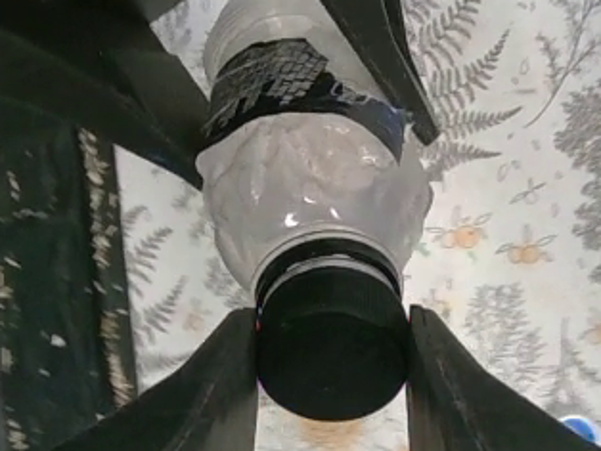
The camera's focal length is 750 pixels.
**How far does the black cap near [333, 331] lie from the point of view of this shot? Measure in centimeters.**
13.3 cm

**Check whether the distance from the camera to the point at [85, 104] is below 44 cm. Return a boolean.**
true

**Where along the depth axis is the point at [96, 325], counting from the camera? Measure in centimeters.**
45.7 cm

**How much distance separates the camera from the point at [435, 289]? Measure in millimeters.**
421 mm

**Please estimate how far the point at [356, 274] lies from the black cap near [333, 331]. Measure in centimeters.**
1.4 cm

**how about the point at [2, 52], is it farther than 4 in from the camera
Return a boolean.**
true

